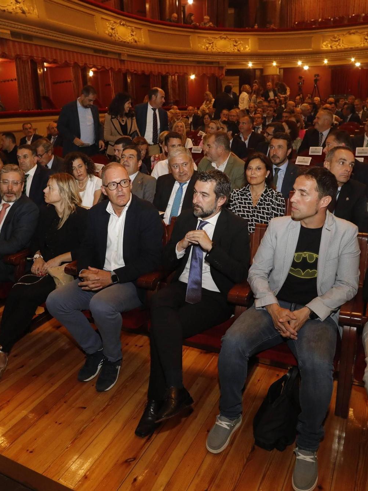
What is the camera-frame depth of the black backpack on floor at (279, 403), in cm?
186.8
